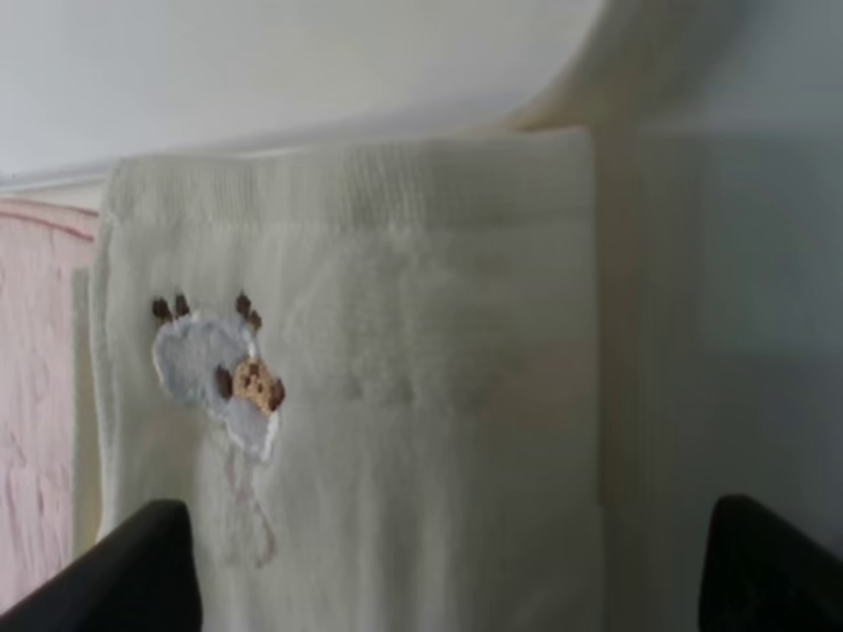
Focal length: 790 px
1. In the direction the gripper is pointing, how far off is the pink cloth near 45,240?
That'd be 22.6 centimeters.
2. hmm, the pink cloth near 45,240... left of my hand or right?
The pink cloth near 45,240? left.
